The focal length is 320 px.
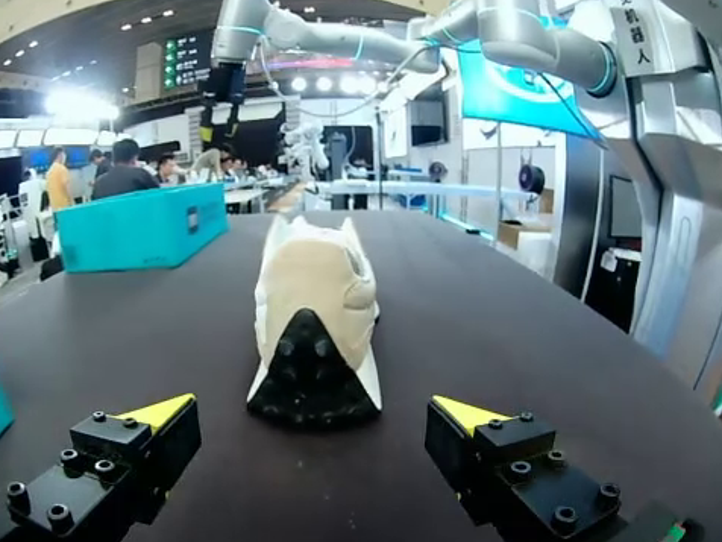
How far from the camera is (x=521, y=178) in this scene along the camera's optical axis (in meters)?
2.863

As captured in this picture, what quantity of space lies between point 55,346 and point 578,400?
529 millimetres

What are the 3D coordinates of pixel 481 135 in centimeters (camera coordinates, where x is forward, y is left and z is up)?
(429.1, -186.3, 200.5)

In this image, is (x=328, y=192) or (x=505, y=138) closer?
(x=328, y=192)

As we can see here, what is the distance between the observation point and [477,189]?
95.73 inches

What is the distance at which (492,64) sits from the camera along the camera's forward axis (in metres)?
1.227

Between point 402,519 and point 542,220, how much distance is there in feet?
7.758

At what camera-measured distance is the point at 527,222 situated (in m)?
2.034

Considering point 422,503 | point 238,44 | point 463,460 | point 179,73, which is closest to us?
point 463,460

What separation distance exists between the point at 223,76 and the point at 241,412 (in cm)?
67.5

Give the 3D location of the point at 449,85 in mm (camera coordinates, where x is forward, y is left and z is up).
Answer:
(4923, -1693, 3284)

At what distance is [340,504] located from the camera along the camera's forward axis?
137 mm

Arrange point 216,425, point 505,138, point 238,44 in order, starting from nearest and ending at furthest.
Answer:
point 216,425
point 238,44
point 505,138

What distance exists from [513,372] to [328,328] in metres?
0.184

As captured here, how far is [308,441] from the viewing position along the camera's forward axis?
18.2 centimetres

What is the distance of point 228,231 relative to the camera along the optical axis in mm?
815

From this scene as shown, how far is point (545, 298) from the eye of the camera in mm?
413

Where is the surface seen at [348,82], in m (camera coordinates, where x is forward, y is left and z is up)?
(5.846, 0.146, 3.897)

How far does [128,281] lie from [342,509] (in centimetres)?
50.0

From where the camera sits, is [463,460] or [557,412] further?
[557,412]

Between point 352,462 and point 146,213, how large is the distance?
52.5 centimetres

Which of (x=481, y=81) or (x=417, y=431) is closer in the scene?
(x=417, y=431)

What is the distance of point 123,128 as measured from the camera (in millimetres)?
5259
